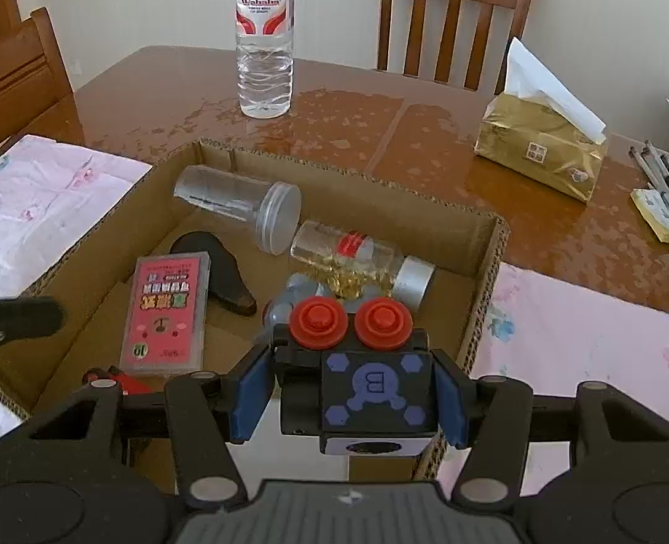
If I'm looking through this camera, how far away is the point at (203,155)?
35 centimeters.
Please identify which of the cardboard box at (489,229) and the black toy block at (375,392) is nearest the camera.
The black toy block.
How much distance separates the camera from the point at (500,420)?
8 centimeters.
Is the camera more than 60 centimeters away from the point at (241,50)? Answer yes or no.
No.
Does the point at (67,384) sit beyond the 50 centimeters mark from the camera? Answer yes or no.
No.
